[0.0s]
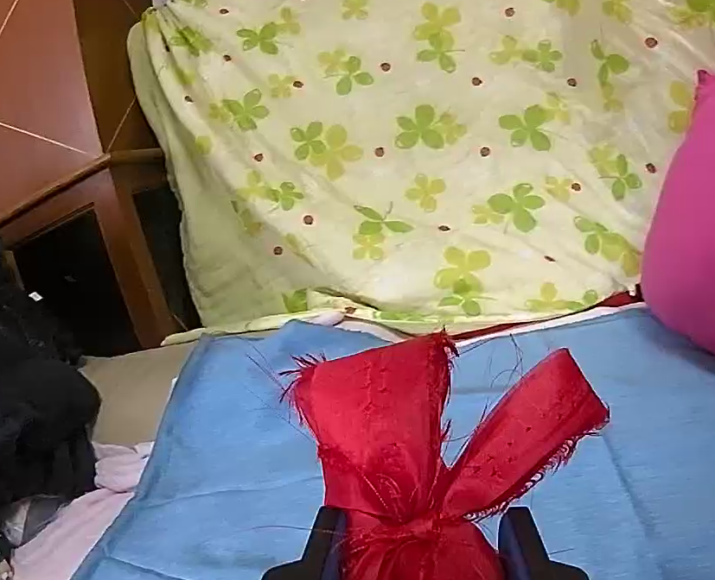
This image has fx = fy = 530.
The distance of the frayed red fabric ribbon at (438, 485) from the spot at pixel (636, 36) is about 824 mm.
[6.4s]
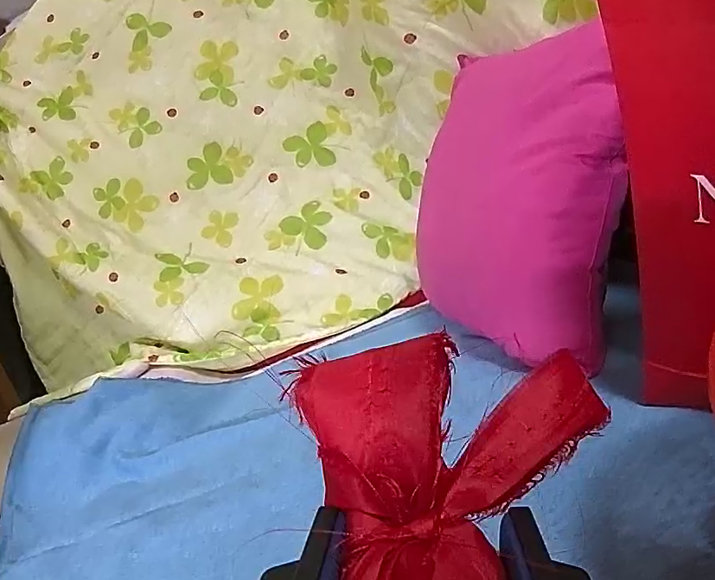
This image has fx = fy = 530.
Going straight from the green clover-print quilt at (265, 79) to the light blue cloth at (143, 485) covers 764 mm.
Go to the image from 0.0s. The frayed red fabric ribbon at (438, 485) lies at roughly 106 mm from the camera.
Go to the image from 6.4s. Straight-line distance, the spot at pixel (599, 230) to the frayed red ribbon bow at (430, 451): 386 mm.
